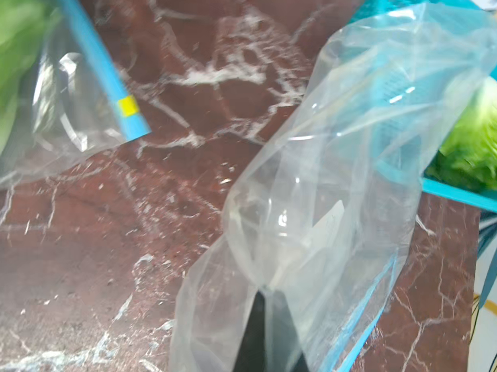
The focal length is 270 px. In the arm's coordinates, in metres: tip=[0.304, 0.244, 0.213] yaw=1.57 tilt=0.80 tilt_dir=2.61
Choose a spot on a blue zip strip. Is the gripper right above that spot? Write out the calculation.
Blue zip strip: pixel (85, 29)
Going straight down, the gripper lands at: (175, 242)
Offset right in the image ≈ -0.087 m
Offset up in the image ≈ 0.155 m
Image right, in the arm's axes = (cos(yaw), sin(yaw)) = (cos(1.57), sin(1.57)) = (0.001, 1.000)
Image up, in the arm's axes = (-sin(yaw), cos(yaw)) = (-1.000, 0.001)
Move = offset right × image right + offset up × image up = -0.087 × (0.001, 1.000) + 0.155 × (-1.000, 0.001) = (-0.155, -0.087) m
Target = tip + move = (0.304, 0.244) + (-0.155, -0.087) = (0.149, 0.157) m
Distance to move = √((-0.155)² + (-0.087)²) = 0.178 m
Lined up (within 0.02 m)? 0.178 ≥ 0.02, so no
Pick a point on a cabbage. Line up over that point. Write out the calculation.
Cabbage: pixel (473, 163)
Going straight down, the gripper lands at: (175, 242)
Offset right in the image ≈ 0.383 m
Offset up in the image ≈ 0.093 m
Image right, in the arm's axes = (cos(yaw), sin(yaw)) = (cos(1.57), sin(1.57)) = (0.001, 1.000)
Image up, in the arm's axes = (-sin(yaw), cos(yaw)) = (-1.000, 0.001)
Move = offset right × image right + offset up × image up = 0.383 × (0.001, 1.000) + 0.093 × (-1.000, 0.001) = (-0.093, 0.383) m
Target = tip + move = (0.304, 0.244) + (-0.093, 0.383) = (0.211, 0.627) m
Distance to move = √((-0.093)² + 0.383²) = 0.394 m
Lined up before the move (within 0.02 m)? 0.394 ≥ 0.02, so no
